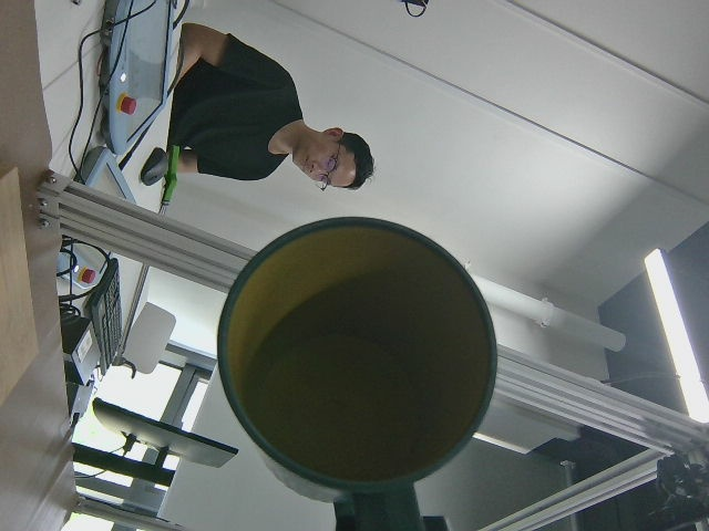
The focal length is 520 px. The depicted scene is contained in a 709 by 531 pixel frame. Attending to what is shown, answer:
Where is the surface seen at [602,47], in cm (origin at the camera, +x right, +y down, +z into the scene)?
(106.2, -95.4, 220.9)

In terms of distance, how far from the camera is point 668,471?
63.6 cm

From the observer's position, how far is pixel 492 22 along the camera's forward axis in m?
2.21

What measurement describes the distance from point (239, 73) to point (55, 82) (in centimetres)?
91.8

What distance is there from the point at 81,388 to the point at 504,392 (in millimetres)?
1035

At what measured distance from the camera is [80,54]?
0.75 metres

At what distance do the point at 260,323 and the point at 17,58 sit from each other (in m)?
0.42

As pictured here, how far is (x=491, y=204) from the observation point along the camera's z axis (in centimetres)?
285.1

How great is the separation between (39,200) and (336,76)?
211.2cm

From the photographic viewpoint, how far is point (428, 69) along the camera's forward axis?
2.38 metres

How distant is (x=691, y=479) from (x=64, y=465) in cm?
119.2

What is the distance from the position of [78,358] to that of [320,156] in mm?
907

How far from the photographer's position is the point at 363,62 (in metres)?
2.41

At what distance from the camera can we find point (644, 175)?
2600mm

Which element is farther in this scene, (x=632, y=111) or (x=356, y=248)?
(x=632, y=111)

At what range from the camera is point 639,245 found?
290.0 cm

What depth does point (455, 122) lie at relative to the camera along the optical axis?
2.55 m

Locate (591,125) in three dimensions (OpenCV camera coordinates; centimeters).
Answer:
(112.8, -68.5, 246.2)

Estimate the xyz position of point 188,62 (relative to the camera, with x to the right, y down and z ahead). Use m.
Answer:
(-0.485, -0.603, 1.504)

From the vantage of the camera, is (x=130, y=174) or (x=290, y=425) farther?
(x=130, y=174)

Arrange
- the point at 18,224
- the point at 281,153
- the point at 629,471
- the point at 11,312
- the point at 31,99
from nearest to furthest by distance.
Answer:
the point at 31,99, the point at 18,224, the point at 11,312, the point at 629,471, the point at 281,153

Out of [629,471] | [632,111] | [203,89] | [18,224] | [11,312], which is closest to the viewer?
[18,224]
